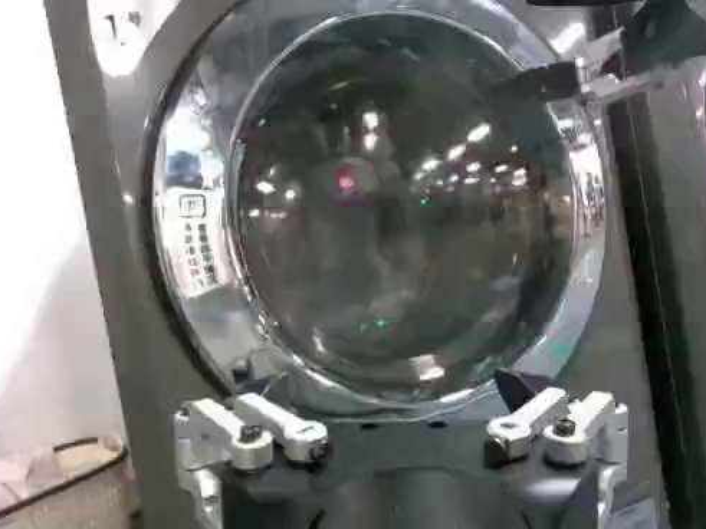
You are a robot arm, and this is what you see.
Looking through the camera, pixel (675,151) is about 0.686 m away.
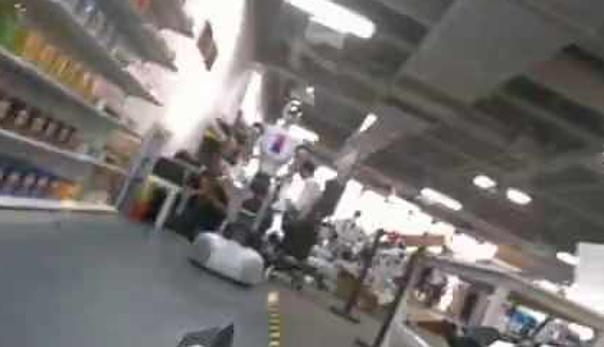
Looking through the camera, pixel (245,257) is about 4.074 m away.
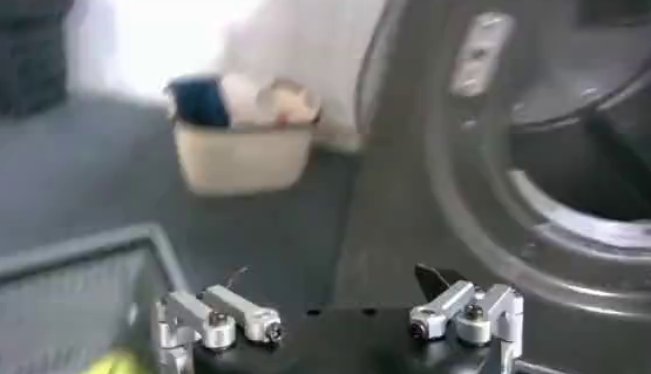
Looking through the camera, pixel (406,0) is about 0.398 m away.
